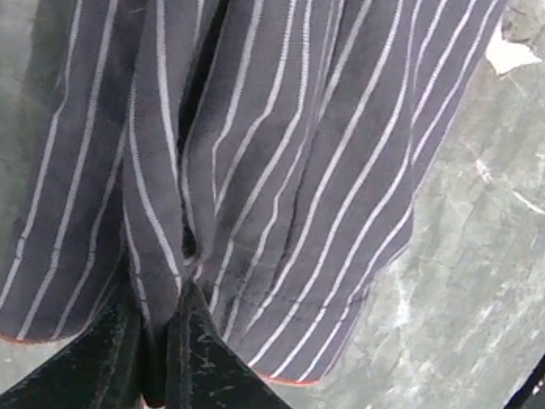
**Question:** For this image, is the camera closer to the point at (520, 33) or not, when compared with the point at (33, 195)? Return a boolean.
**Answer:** false

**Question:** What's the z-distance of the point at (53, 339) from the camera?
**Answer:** 148 mm

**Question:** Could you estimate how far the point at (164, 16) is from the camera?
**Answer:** 127 mm

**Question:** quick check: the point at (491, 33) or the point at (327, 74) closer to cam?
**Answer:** the point at (327, 74)

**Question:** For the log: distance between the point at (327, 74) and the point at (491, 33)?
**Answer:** 53 mm

